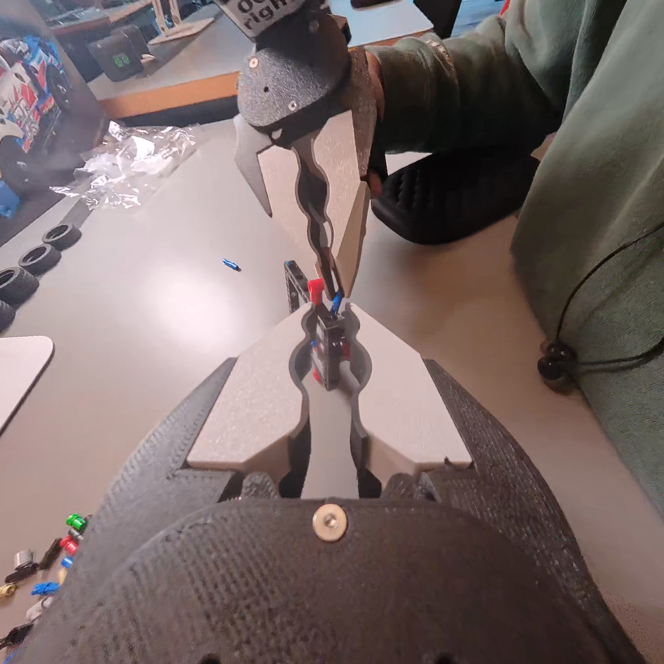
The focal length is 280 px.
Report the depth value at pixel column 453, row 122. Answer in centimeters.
Approximately 28cm.
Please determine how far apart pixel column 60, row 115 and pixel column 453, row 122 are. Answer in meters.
Roughly 0.61m in a straight line.
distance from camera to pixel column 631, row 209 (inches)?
I'd estimate 6in.
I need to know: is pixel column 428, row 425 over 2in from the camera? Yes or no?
yes
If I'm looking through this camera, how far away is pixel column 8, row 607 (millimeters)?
Looks like 167mm.
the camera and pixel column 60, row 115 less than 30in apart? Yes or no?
yes
